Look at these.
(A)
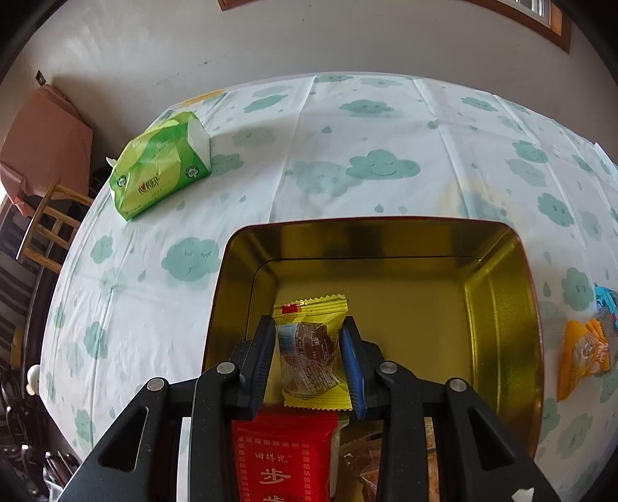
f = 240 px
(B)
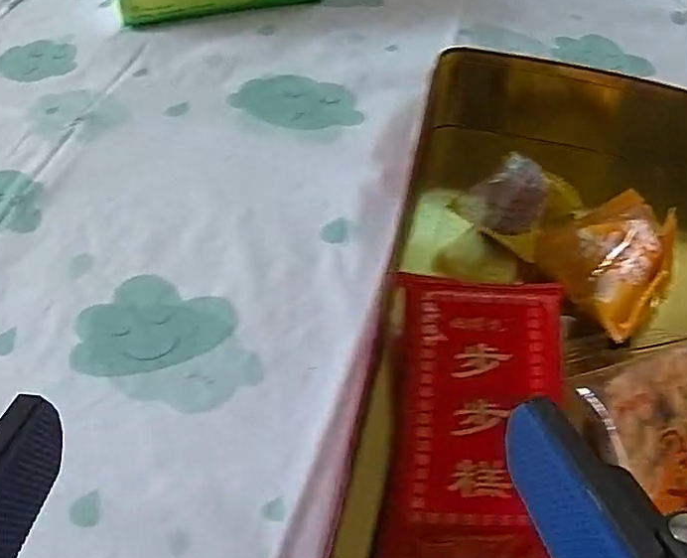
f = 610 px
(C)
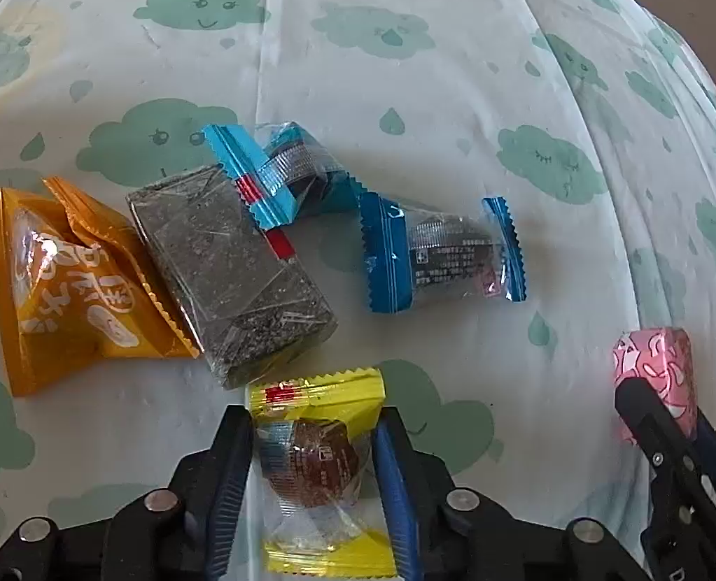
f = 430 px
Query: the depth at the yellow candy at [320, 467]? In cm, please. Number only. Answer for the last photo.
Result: 10.8
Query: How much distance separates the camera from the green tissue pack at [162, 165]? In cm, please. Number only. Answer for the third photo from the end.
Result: 20.6
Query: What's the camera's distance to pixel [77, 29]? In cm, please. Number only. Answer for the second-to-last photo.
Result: 36.3
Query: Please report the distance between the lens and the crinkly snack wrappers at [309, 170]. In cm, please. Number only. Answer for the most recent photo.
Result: 12.3
